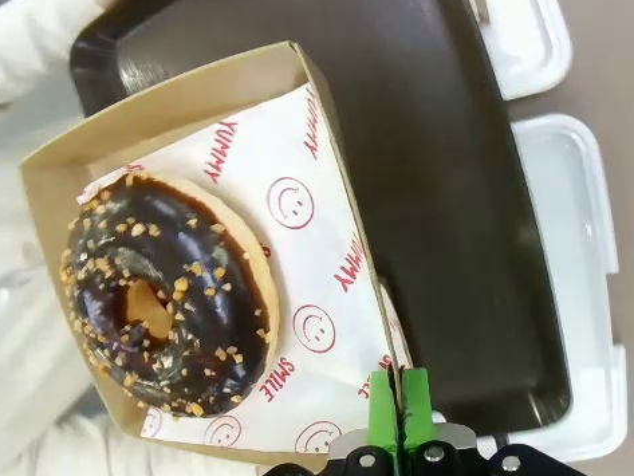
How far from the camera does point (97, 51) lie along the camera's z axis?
396 millimetres

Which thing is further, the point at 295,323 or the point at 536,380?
the point at 536,380

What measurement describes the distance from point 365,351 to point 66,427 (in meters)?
0.516

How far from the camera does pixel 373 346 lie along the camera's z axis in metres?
0.147

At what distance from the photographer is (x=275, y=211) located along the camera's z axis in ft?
0.497

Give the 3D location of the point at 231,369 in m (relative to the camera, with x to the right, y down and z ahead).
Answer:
(-0.028, 0.042, 0.152)

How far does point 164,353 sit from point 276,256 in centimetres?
5.2

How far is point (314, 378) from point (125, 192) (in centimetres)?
8.9

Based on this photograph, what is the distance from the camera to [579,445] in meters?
0.554

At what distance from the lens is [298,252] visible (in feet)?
0.495

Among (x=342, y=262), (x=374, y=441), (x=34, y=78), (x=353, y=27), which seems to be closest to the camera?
(x=374, y=441)

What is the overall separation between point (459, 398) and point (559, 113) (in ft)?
0.951

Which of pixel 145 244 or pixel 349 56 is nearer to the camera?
pixel 145 244

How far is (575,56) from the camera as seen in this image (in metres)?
0.419

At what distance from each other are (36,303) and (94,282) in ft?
1.344

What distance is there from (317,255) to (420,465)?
7.3cm

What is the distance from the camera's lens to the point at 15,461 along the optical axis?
17.73 inches

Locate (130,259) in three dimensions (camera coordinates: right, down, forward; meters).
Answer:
(-0.060, 0.006, 0.149)

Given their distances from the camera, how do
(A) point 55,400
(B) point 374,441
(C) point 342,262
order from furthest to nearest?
(A) point 55,400
(C) point 342,262
(B) point 374,441

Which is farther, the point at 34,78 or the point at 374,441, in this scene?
the point at 34,78

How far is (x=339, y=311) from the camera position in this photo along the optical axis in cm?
15.0

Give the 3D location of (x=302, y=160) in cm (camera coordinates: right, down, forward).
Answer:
(-0.5, -2.4, 14.6)

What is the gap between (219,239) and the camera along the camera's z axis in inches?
5.64
